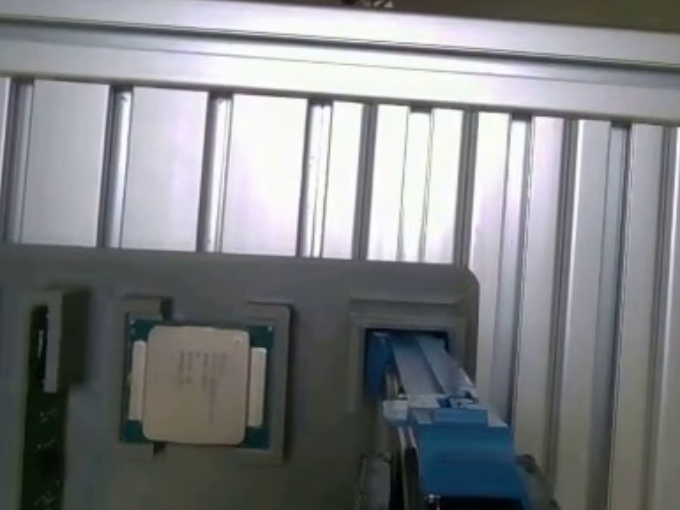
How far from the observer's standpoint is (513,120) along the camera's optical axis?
0.885 ft

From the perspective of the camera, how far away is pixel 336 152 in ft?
0.895

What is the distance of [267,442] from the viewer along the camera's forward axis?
0.260 meters

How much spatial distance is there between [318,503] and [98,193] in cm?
14.6

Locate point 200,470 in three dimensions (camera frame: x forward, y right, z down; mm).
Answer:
(270, -51, 80)

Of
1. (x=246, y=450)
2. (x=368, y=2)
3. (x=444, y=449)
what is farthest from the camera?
(x=368, y=2)

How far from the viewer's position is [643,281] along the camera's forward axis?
268 mm

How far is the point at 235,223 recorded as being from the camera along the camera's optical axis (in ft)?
0.904

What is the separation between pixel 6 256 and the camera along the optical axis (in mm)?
273

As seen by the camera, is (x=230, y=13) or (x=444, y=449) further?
(x=230, y=13)

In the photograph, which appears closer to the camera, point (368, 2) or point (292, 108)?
point (292, 108)

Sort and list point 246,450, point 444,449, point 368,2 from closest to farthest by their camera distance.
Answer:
point 444,449 → point 246,450 → point 368,2

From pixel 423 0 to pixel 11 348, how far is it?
941 mm

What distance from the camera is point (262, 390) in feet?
0.835

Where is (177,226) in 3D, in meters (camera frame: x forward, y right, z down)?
(0.276, -0.063, -0.011)

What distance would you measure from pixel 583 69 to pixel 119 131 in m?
0.187

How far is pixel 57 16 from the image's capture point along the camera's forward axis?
27.5 centimetres

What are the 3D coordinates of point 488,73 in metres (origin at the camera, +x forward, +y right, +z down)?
(0.269, 0.059, -0.072)

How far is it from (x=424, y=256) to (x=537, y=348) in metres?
0.057

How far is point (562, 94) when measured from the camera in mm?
266

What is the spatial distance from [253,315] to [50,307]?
69mm

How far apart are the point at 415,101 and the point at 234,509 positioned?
6.69 inches

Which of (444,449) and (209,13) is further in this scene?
(209,13)
